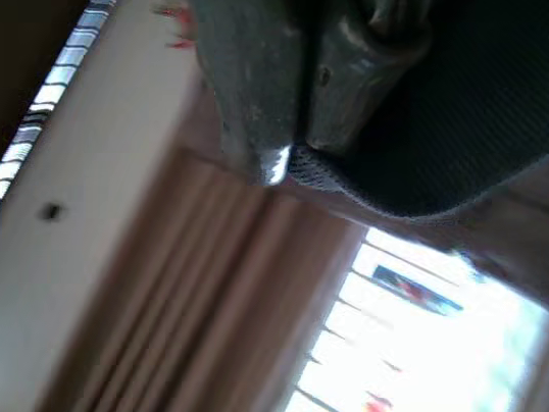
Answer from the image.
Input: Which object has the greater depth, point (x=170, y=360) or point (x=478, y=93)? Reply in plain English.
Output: Point (x=170, y=360) is deeper.
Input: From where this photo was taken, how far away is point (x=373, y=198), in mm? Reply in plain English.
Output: Close to 83 millimetres.
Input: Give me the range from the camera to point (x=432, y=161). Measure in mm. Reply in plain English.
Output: Its depth is about 81 millimetres.
